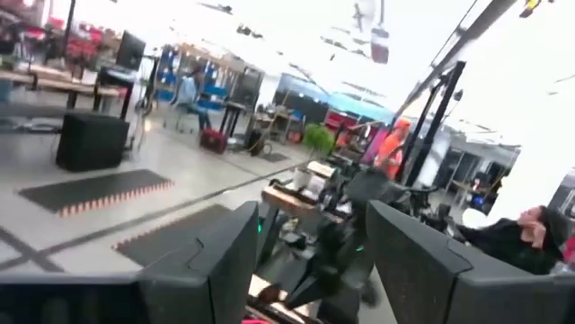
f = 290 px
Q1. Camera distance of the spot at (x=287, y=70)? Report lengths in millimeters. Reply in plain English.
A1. Relative to the camera, the spot at (x=287, y=70) sits at a depth of 5848 mm.

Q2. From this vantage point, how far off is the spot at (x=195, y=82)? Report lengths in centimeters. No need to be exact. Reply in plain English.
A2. The spot at (x=195, y=82) has a depth from the camera of 564 cm.

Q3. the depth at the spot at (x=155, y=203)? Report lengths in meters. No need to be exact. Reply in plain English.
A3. Along the camera's viewing axis, the spot at (x=155, y=203) is 2.91 m out.

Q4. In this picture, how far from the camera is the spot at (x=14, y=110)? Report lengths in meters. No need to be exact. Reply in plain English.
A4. Along the camera's viewing axis, the spot at (x=14, y=110) is 3.19 m out.

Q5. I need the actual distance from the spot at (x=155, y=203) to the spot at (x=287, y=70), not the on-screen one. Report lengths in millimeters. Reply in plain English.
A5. Measured in 3D, the distance from the spot at (x=155, y=203) to the spot at (x=287, y=70) is 3940 mm.

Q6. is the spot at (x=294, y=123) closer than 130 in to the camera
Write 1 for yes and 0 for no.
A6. 0

